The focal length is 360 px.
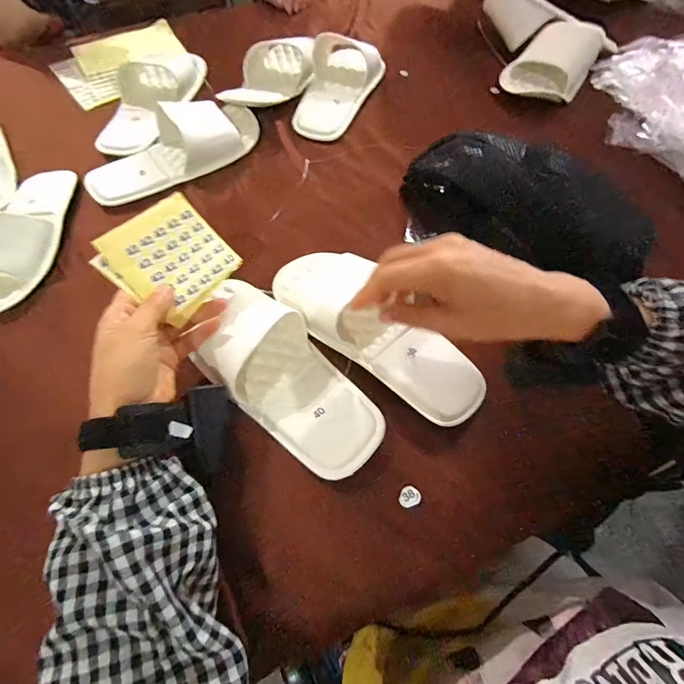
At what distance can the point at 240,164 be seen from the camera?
0.498 metres

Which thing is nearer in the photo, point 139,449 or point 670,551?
point 139,449

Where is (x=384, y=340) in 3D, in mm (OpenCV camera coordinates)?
(40, -1, 344)

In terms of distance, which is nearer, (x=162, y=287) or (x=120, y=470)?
(x=120, y=470)

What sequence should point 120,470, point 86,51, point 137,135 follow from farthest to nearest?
point 86,51, point 137,135, point 120,470

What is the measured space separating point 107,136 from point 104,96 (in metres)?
0.123

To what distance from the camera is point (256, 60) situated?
560 mm

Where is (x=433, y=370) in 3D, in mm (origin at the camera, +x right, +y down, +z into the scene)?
(85, 26, 335)

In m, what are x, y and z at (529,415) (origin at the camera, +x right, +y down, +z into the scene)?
(0.218, 0.086, 0.420)

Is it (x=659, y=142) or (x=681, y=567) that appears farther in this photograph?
(x=659, y=142)

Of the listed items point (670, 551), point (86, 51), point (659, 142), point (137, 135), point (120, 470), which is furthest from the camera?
point (86, 51)

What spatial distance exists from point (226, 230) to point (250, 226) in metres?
0.030

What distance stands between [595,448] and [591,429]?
21 millimetres

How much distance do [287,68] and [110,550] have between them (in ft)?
2.264

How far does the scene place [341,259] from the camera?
15.48 inches

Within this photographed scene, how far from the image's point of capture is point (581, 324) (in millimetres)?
226

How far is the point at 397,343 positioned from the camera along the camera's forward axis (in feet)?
1.130

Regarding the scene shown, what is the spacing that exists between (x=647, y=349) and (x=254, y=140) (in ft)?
1.679

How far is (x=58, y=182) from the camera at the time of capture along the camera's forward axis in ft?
1.521

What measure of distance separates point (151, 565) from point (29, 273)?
35.9 centimetres

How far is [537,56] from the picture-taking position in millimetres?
552

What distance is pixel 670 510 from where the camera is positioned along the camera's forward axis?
1.100 ft

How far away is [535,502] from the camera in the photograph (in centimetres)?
41.3
